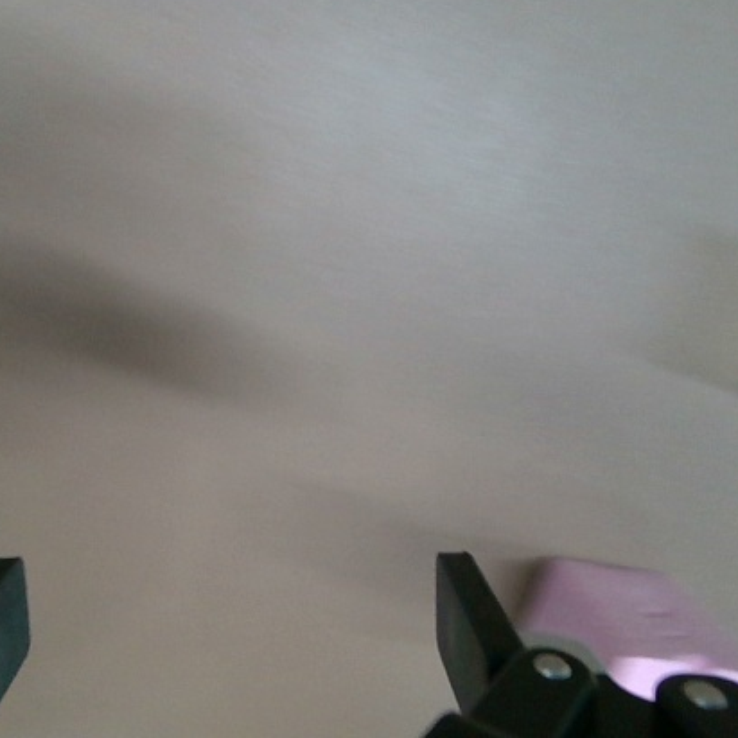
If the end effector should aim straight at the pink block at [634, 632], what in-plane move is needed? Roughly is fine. Right: 16 cm, down: 9 cm.
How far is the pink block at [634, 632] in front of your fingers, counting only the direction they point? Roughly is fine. Approx. 11 cm.
